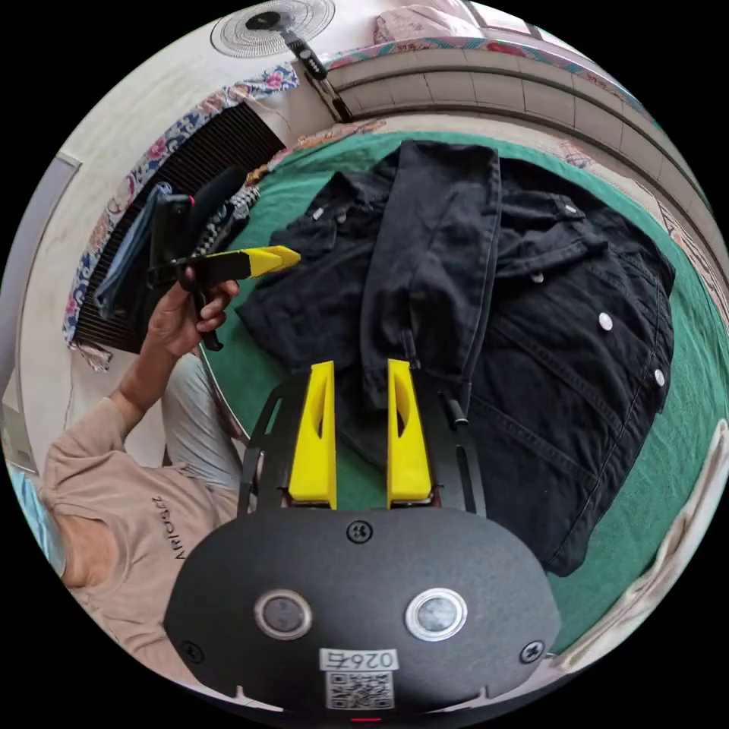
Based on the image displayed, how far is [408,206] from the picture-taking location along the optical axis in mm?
405

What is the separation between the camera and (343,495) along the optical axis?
35.5 centimetres

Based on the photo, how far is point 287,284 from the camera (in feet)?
1.621

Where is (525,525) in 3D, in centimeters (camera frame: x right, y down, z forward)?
(25.5, 23.9, 21.9)

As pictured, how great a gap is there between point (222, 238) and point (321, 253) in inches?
30.45

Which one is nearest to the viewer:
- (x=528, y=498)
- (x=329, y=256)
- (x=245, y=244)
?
(x=528, y=498)

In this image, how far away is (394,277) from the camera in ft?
1.200

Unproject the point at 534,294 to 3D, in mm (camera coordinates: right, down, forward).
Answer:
(293, -132, 277)

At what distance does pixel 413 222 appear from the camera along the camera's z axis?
15.41 inches

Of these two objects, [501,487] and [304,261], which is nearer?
[501,487]

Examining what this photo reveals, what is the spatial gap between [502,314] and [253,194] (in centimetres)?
134.3

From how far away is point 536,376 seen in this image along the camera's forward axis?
0.874 ft

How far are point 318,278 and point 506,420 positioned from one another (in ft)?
1.543

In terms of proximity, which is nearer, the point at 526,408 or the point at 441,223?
the point at 526,408

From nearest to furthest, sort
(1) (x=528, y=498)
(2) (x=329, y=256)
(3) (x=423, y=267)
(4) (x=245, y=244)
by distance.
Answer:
(1) (x=528, y=498) < (3) (x=423, y=267) < (2) (x=329, y=256) < (4) (x=245, y=244)

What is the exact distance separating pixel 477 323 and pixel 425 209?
0.312 metres

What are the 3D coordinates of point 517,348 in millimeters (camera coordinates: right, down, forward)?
(247, -38, 286)

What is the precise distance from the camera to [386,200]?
1.468 ft

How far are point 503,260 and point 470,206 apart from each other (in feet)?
0.539

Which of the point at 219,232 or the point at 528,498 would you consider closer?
the point at 528,498

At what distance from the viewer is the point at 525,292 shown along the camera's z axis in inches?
11.22

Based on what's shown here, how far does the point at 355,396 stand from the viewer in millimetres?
377

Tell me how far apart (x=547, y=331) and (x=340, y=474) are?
434 millimetres
